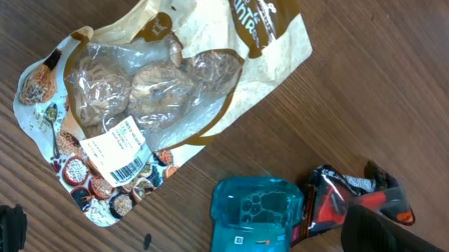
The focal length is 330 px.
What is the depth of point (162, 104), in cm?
22.0
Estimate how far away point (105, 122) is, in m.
0.205
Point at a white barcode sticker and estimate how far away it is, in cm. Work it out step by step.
Pixel: (116, 149)
Opposite edges: (95, 166), (144, 141)
Size in pixels = √((144 − 95)² + (166 − 141)²) = 55 px
Physical size ≈ 3.7 cm
Depth = focal length × physical size / size in pixels = 330 × 3.7 / 55 = 22.2 cm
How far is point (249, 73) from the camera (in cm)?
26.2
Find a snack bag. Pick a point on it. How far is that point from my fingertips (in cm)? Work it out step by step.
Where the fingertips would meet: at (178, 223), depth ≈ 9.5 cm
Snack bag: at (145, 82), depth ≈ 21.0 cm
Ahead = object depth − fingertip depth = 21.0 − 9.5 = 11.5 cm
Right of the fingertips ≈ -2.2 cm
Down from the fingertips ≈ -5.1 cm
Straight-line distance = √(ahead² + right² + down²) = √(11.5² + (-2.2)² + (-5.1)²) = 12.8 cm
